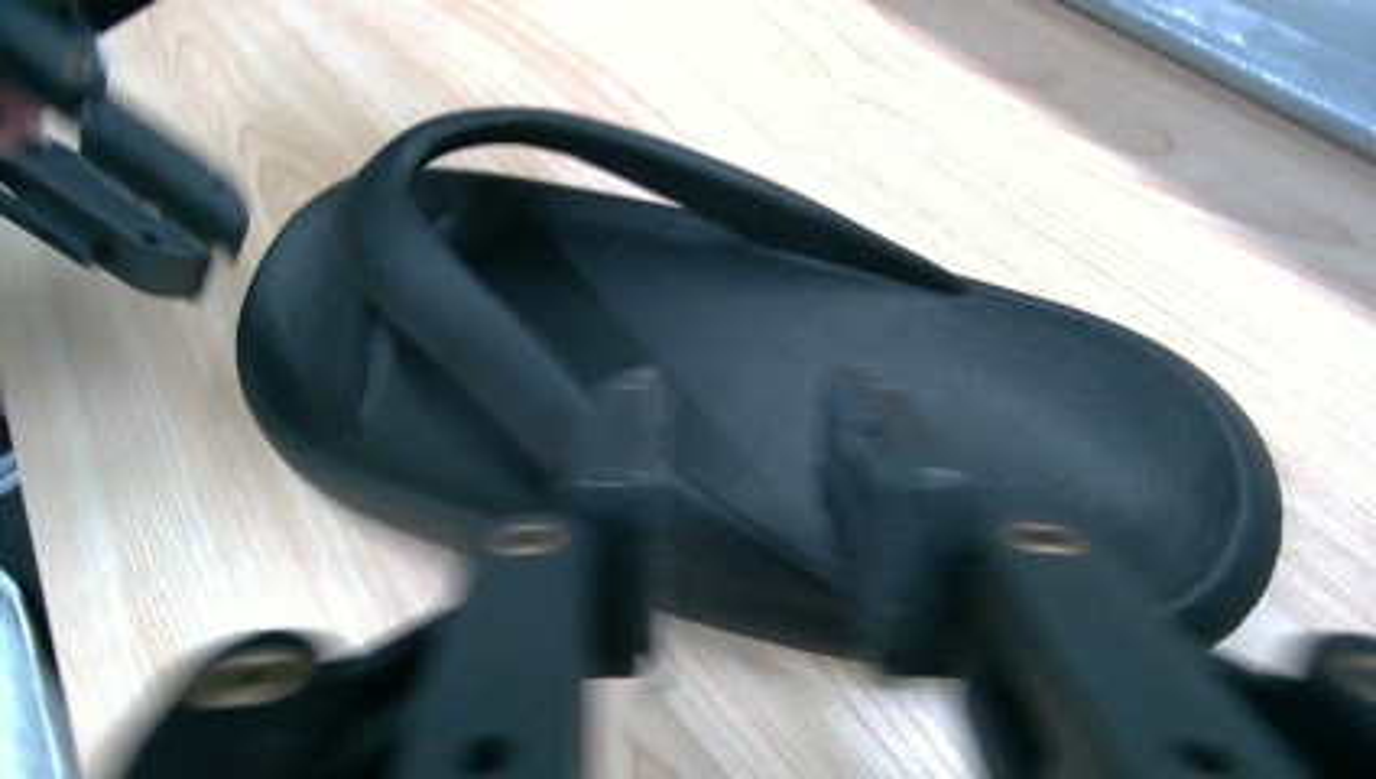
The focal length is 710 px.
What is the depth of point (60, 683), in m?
0.20
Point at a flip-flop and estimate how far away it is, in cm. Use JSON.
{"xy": [462, 293], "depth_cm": 17.0}
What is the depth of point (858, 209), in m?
0.22
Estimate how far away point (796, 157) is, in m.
0.23
